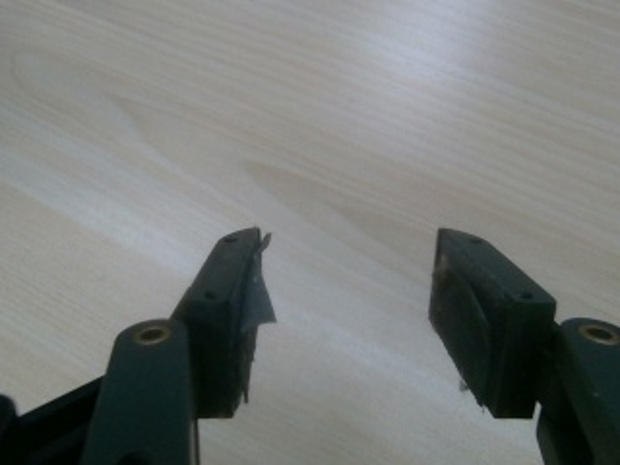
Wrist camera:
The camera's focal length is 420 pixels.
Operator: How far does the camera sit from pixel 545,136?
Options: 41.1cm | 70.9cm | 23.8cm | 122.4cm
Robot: 23.8cm
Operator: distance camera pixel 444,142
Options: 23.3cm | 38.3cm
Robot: 23.3cm
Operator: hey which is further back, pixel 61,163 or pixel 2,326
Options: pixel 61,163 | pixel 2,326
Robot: pixel 61,163
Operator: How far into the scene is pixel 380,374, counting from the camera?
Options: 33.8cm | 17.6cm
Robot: 17.6cm
